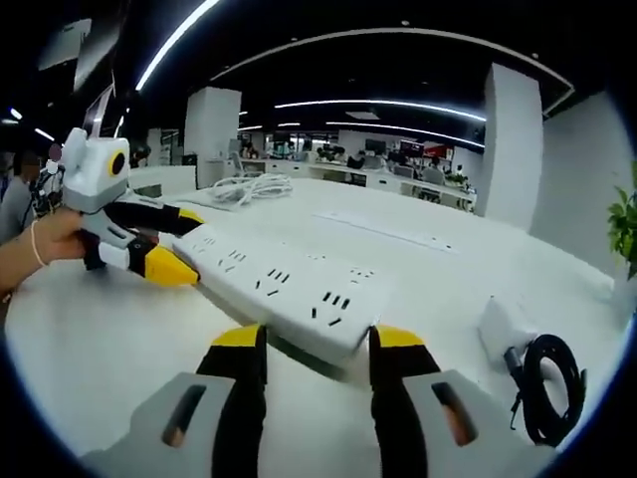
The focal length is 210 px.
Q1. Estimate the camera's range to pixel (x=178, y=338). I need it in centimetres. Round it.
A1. 11 cm

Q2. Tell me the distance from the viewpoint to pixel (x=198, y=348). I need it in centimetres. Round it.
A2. 11 cm

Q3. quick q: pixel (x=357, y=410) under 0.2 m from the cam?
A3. Yes

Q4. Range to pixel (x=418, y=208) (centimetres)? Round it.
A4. 62 cm

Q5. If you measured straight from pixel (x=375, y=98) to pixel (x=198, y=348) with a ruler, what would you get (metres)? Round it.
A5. 5.01 m

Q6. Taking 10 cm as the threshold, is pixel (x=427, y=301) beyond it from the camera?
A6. Yes

